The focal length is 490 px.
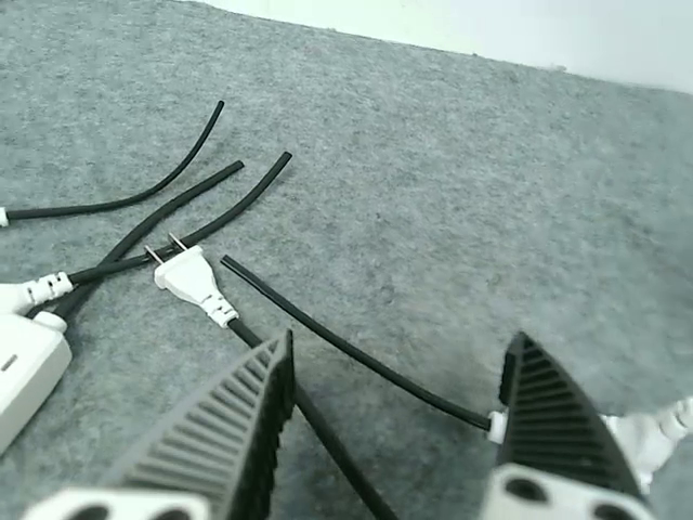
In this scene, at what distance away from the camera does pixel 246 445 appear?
8.8 centimetres

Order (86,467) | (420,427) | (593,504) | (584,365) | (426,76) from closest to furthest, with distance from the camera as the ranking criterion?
(593,504), (86,467), (420,427), (584,365), (426,76)

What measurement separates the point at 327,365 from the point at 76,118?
6.73 inches

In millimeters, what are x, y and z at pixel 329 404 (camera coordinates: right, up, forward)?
(-5, -51, 176)

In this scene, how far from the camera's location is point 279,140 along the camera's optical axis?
9.93 inches

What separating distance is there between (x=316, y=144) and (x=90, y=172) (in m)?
0.107

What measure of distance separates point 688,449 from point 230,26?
0.320 metres

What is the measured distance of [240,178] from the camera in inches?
9.16

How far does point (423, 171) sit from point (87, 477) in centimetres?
19.7

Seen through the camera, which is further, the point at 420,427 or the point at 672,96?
the point at 672,96

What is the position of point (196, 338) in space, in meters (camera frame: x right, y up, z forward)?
(-0.055, -0.028, 0.182)

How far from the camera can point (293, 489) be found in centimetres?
15.8

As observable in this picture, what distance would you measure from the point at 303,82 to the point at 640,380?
227mm

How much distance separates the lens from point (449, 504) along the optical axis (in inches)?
6.43

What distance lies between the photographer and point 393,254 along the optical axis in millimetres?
221

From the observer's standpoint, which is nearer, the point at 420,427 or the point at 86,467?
the point at 86,467

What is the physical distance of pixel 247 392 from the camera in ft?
0.334

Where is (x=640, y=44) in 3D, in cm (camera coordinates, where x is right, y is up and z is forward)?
(20.9, 15.3, 34.5)

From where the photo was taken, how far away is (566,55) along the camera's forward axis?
1.172 feet

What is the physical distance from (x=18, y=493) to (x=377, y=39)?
311 millimetres

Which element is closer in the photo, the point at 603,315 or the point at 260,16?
the point at 603,315

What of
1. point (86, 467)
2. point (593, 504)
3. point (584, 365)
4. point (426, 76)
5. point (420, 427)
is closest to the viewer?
point (593, 504)

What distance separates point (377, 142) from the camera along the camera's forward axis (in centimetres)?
26.4
